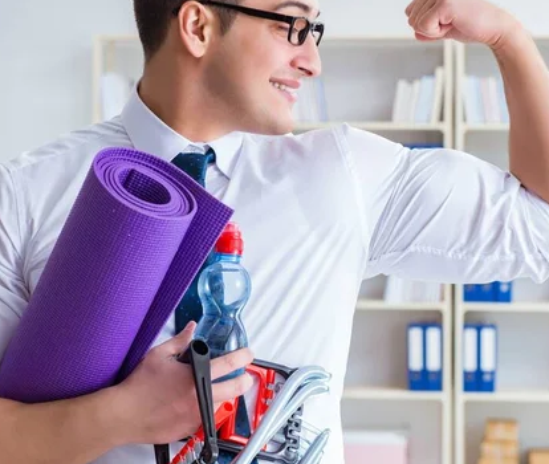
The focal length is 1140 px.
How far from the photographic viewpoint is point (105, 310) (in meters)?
1.05

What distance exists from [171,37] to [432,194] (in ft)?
1.18

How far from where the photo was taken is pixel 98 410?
1.08 metres

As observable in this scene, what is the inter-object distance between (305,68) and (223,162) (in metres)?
0.14

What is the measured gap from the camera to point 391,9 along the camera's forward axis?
209 inches

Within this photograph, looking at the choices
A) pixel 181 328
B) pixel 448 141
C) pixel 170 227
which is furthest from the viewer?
pixel 448 141

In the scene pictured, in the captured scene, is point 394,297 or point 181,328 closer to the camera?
point 181,328

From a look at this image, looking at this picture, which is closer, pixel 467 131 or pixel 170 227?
pixel 170 227

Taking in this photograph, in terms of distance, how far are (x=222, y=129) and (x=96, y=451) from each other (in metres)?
0.42

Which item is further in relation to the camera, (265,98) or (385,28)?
(385,28)

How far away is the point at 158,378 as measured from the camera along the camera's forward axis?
107 cm

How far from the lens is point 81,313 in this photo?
3.45 ft

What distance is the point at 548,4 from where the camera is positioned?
5.28 meters

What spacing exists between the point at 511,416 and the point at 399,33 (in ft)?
6.08

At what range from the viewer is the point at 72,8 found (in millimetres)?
5411

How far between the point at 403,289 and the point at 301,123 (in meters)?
0.87

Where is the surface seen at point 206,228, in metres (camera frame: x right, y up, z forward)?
(-0.06, 0.00, 1.08)

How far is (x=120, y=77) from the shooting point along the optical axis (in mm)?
5087

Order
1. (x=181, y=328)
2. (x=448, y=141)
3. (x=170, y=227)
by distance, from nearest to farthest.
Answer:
(x=170, y=227) → (x=181, y=328) → (x=448, y=141)

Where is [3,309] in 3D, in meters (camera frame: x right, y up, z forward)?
(-0.28, -0.08, 1.19)

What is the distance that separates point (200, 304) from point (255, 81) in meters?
0.27

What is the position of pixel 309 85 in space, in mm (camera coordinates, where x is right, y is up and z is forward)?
(160, 665, 5180)

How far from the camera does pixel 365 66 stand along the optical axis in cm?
535
